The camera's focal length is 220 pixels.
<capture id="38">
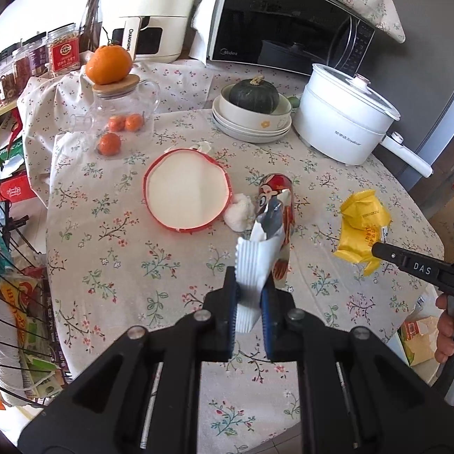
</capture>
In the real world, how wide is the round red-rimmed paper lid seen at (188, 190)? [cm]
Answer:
11.3
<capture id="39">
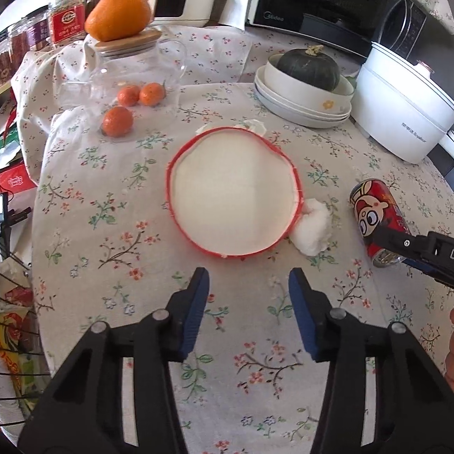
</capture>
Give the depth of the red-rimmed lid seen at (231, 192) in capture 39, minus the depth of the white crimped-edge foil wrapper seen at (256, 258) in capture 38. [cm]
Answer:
8.4
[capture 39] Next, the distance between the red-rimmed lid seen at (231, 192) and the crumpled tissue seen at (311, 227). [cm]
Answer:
7.5
